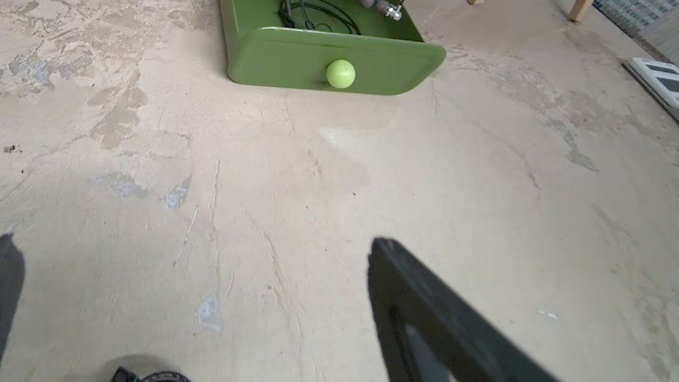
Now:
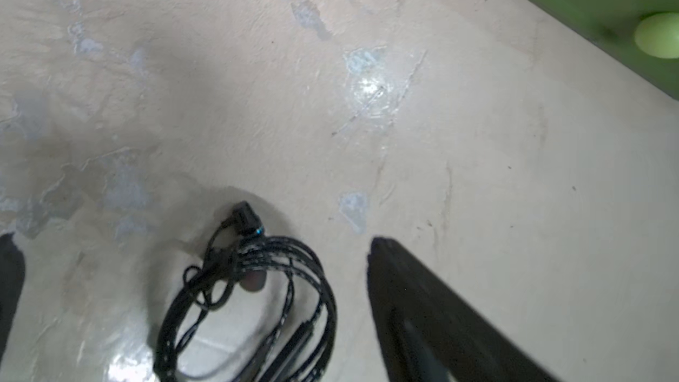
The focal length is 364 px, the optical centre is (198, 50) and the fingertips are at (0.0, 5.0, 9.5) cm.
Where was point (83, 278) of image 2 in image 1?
out of view
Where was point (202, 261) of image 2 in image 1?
out of view
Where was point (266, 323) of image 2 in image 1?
out of view
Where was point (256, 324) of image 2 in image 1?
out of view
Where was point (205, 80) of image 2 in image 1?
[59, 286]
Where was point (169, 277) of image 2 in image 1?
out of view
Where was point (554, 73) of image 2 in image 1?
[309, 124]
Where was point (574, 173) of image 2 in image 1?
[351, 183]
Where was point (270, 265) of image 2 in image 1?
out of view
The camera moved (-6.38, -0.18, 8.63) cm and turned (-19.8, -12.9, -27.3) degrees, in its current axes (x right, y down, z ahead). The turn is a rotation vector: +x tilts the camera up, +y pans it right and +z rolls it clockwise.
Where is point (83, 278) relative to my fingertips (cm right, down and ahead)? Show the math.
Match in image 1: out of view, so can't triangulate
Depth by eye ≈ 13.6 cm
Right of the camera ≈ -4.3 cm
Down from the camera ≈ 8.0 cm
Offset = (right, down, depth) - fingertips = (-4.3, 8.0, 13.6) - (0.0, 5.0, 9.5) = (-4.3, 3.0, 4.1) cm
If I closed now, would that point be between the fingertips? no
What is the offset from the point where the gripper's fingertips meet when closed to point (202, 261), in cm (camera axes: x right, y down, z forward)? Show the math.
Match in image 1: out of view, so can't triangulate
Depth by eye ≈ 14.8 cm
Right of the camera ≈ 0.2 cm
Down from the camera ≈ 8.0 cm
Offset = (right, down, depth) - fingertips = (0.2, 8.0, 14.8) - (0.0, 5.0, 9.5) = (0.2, 3.0, 5.3) cm
If I closed now, would that point be between the fingertips? no
